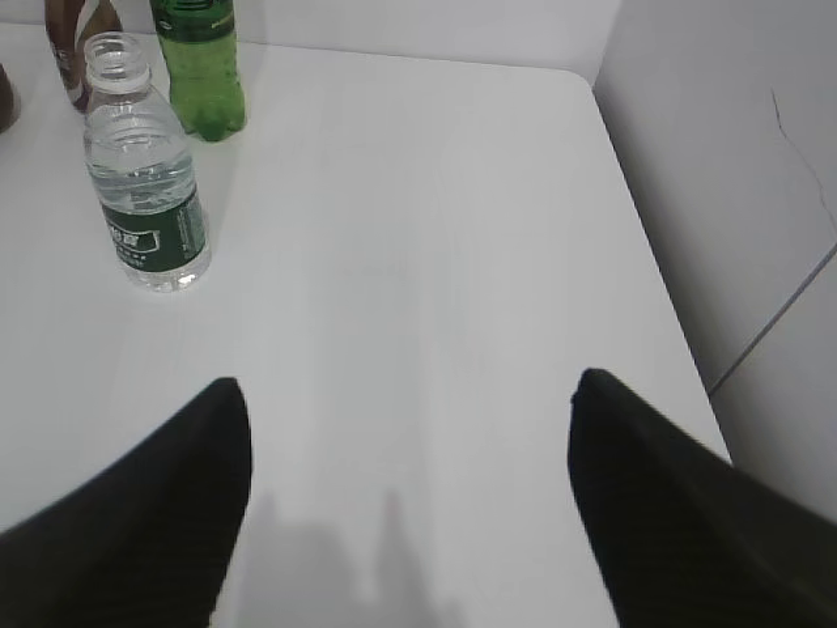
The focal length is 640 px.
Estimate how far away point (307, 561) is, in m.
0.334
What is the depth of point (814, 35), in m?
0.386
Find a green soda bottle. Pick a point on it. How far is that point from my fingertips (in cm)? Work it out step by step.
Where the fingertips would meet: at (415, 424), depth ~ 12.1 cm
Green soda bottle: at (196, 29), depth ~ 46.2 cm
Forward = object depth - fingertip depth = 46.2 - 12.1 = 34.1 cm
Right of the fingertips ~ -15.9 cm
Down from the fingertips ~ -21.2 cm
Total distance = sqrt(forward**2 + right**2 + down**2) = sqrt(34.1**2 + (-15.9)**2 + (-21.2)**2) = 43.2 cm
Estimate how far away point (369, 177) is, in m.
0.527
